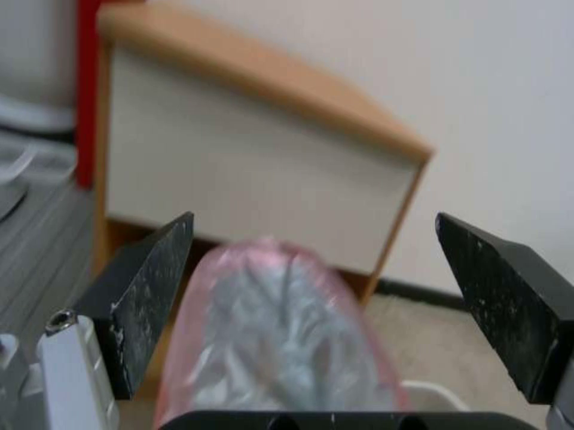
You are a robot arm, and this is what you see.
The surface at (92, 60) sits 69 centimeters from the camera.
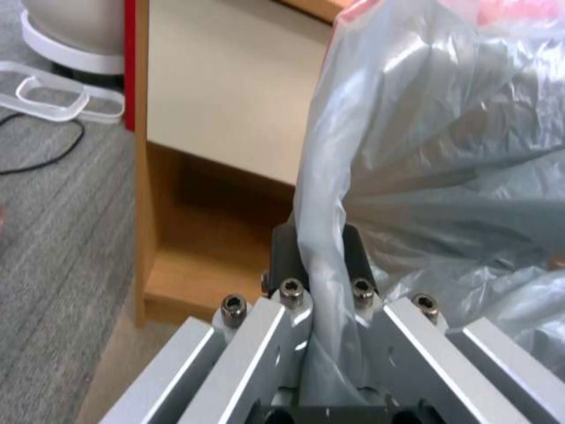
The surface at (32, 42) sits 83 centimeters from the camera.
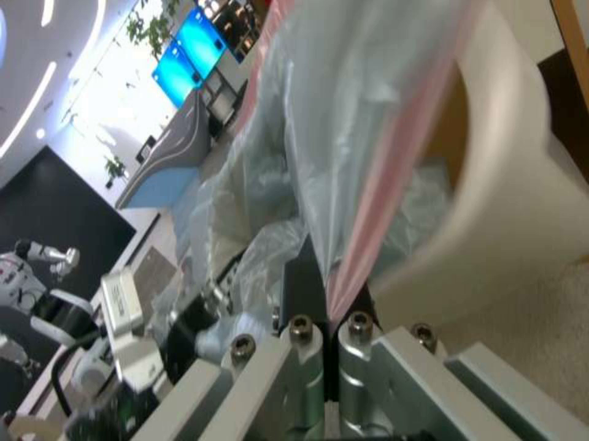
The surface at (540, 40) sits 32 centimeters from the camera.
